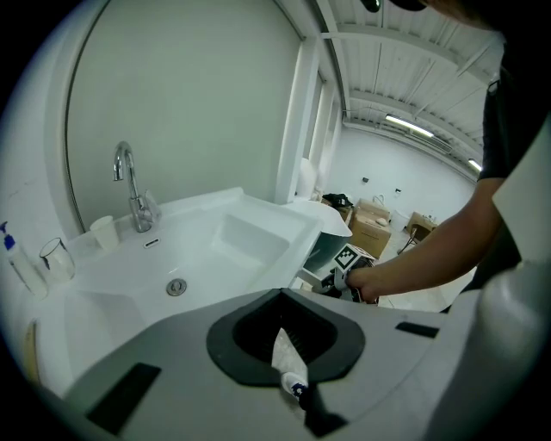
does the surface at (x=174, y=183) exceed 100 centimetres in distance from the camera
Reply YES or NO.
NO
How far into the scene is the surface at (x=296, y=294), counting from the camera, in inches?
3.8 inches
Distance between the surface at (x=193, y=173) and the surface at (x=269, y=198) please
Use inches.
36.0 inches
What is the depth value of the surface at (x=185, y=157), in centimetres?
52.5 centimetres
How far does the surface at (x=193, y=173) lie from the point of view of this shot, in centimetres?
59.5 centimetres
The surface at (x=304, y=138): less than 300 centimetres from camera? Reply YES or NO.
YES
